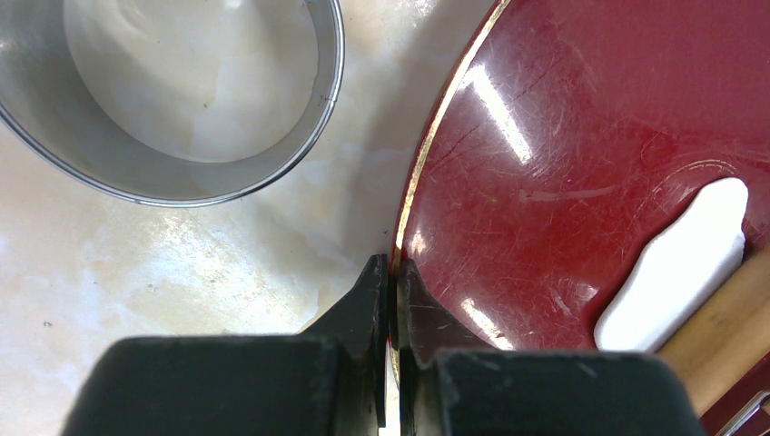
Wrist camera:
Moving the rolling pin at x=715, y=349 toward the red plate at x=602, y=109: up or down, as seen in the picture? up
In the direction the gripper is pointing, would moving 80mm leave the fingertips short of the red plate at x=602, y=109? No
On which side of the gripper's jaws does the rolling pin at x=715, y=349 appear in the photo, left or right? right
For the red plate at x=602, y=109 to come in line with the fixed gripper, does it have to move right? No
